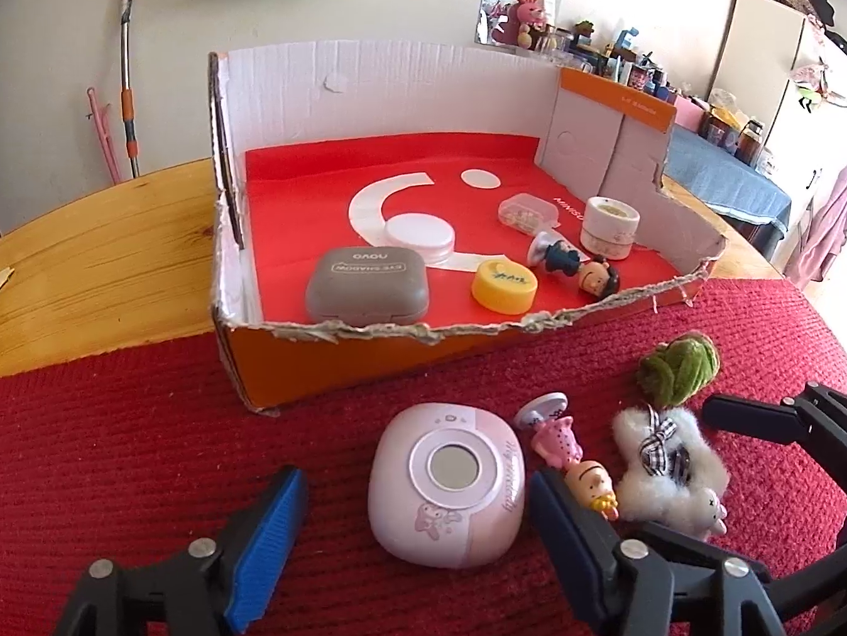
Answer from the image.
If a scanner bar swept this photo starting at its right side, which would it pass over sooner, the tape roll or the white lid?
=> The tape roll
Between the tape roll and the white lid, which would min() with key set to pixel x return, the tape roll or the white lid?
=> The white lid
